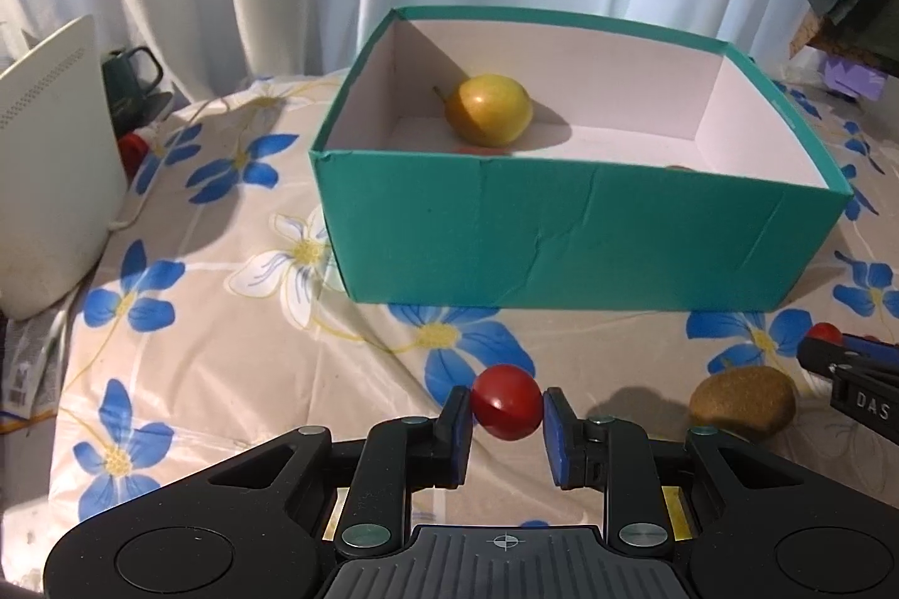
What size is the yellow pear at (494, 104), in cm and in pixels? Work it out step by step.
Real size: about 6.3 cm
Endpoints: (460, 139), (517, 82)
Size in the image = sqrt((517 - 460)^2 + (139 - 82)^2) = 81 px
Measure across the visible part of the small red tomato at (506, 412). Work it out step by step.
Real size: about 2.3 cm
Endpoints: (506, 364), (506, 441)
Size in the image = 441 - 364 = 77 px
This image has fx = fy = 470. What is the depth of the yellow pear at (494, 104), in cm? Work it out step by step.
Distance from the camera = focal length * real size / size in the image = 470 * 6.3 / 81 = 36.6 cm
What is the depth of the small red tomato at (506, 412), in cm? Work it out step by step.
Distance from the camera = focal length * real size / size in the image = 470 * 2.3 / 77 = 14.0 cm
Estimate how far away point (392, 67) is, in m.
0.343
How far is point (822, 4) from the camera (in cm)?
35.8
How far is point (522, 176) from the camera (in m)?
0.197
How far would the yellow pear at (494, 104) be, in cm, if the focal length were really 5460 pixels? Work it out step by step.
Distance from the camera = focal length * real size / size in the image = 5460 * 6.3 / 81 = 424.7 cm
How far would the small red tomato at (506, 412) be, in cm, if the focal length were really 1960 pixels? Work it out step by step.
Distance from the camera = focal length * real size / size in the image = 1960 * 2.3 / 77 = 58.5 cm
